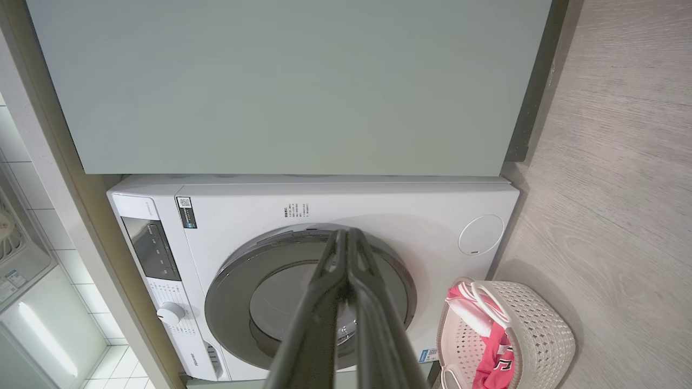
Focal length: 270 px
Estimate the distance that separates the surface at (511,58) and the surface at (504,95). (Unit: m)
0.064 meters
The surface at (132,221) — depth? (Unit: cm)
52.2 centimeters
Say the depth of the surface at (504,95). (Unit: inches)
19.6 inches
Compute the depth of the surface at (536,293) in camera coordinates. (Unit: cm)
57.3 centimeters
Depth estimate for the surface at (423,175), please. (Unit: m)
0.577 meters
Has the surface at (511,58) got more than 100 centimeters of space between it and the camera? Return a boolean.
False
